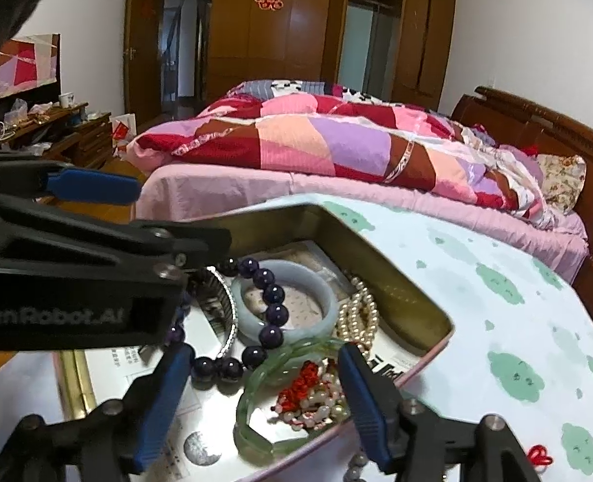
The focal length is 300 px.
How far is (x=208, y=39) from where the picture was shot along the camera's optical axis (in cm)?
253.3

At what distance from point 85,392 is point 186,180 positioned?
2.341 feet

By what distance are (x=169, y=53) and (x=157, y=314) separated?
4.624 metres

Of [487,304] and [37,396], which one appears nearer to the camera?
[37,396]

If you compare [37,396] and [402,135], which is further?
[402,135]

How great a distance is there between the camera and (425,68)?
2.794 m

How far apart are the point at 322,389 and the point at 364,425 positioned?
64 millimetres

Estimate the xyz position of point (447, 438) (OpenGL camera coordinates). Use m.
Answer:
(0.046, -0.054, -0.064)

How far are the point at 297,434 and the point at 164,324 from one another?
0.338ft

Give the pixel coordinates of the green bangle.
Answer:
(264, 428)

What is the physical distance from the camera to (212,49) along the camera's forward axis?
2606 mm

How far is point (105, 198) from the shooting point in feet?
0.462

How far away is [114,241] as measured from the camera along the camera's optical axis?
0.071 meters

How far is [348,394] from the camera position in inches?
3.88

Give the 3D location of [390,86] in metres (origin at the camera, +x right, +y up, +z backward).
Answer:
(1.070, 1.722, -2.896)

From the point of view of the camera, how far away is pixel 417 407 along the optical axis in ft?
0.244

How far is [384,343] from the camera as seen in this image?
191 mm

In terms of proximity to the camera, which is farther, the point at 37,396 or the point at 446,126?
the point at 446,126
